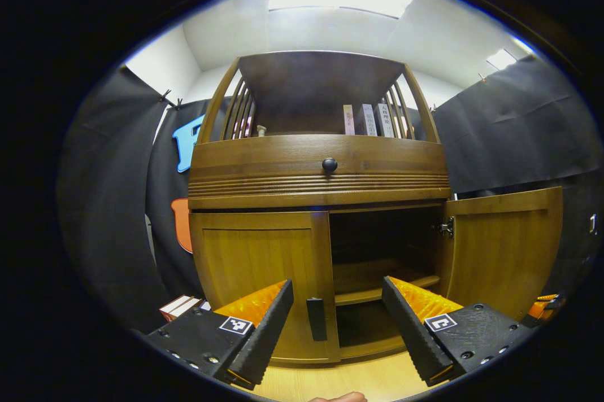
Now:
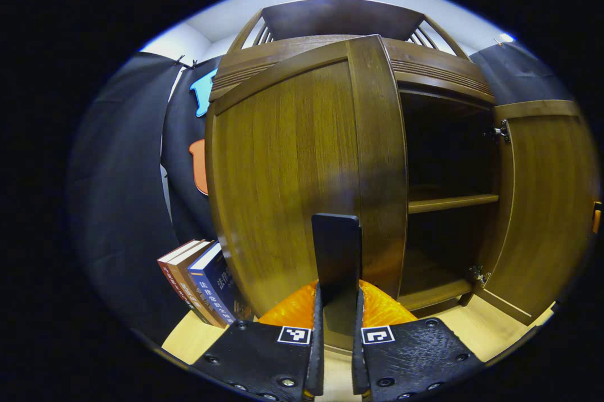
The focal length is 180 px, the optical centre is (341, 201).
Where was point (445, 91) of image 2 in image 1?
[391, 202]
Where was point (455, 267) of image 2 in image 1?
hidden
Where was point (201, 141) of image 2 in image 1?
[183, 202]
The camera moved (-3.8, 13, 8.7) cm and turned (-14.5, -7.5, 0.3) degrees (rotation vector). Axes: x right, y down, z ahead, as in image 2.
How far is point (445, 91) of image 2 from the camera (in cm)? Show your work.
Match in image 1: (391, 202)
Lens distortion: too large to triangulate
Estimated depth ≈ 20.9 cm
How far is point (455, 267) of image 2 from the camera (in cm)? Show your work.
Match in image 1: hidden, so can't triangulate
Estimated depth ≈ 43.7 cm
